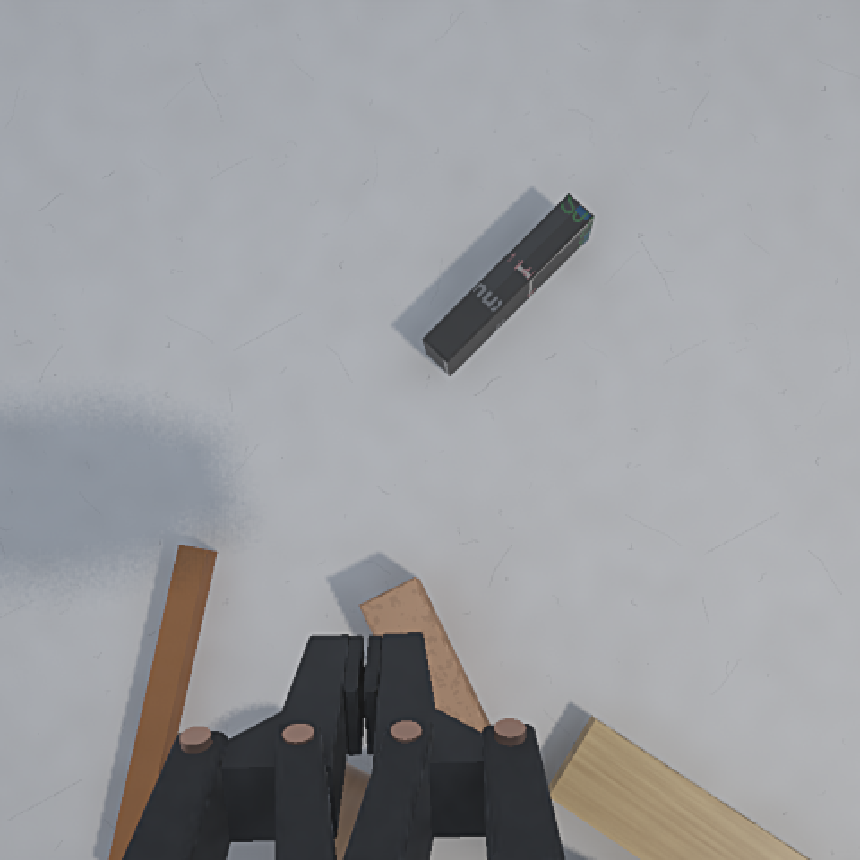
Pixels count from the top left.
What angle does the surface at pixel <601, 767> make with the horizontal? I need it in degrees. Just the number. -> 0
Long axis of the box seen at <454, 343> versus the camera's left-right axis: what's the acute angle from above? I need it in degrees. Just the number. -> 45
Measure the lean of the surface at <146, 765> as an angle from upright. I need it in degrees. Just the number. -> 90
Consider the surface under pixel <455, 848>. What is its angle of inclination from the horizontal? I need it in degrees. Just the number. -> 62
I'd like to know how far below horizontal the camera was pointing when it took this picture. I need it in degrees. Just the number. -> 80
